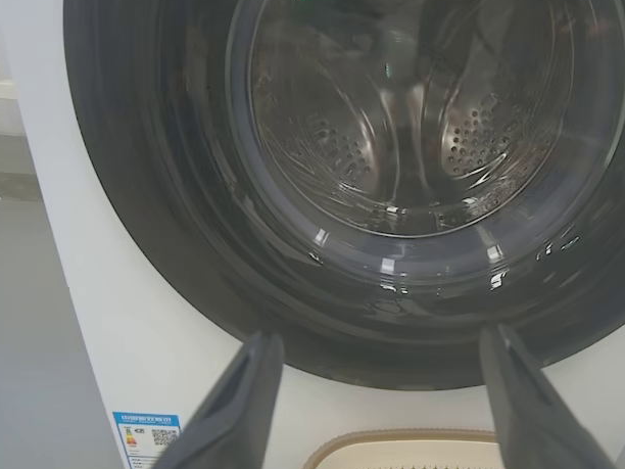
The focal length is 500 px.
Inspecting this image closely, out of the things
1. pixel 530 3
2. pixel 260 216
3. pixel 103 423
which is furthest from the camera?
pixel 103 423

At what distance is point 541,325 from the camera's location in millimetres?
399

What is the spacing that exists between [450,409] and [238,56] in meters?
0.38

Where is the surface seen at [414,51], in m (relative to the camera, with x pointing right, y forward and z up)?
(0.074, 0.370, 0.135)

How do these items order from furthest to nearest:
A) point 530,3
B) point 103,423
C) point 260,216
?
point 103,423 > point 260,216 > point 530,3

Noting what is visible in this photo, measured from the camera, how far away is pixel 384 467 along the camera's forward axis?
20.11 inches

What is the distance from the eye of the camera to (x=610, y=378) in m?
0.47

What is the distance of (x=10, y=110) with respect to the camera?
130.4 centimetres

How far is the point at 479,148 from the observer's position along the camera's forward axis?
0.40 m

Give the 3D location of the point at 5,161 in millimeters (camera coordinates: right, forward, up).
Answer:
(-692, 1267, 165)

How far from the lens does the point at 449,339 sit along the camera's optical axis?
0.42 meters

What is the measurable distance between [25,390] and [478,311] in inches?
25.34

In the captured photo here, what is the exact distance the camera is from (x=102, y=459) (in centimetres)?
64.2

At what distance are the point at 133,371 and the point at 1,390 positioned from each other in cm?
36.8

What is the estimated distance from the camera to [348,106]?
398mm

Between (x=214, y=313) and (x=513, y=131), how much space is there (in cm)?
27.9

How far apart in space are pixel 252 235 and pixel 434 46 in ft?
0.65

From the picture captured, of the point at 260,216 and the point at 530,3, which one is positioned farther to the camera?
the point at 260,216

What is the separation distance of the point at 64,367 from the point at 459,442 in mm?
578

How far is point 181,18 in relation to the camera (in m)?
0.34

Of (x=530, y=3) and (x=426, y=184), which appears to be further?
(x=426, y=184)

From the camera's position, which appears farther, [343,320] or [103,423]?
[103,423]

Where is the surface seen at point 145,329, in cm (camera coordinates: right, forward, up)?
(-14.5, 47.3, -8.4)
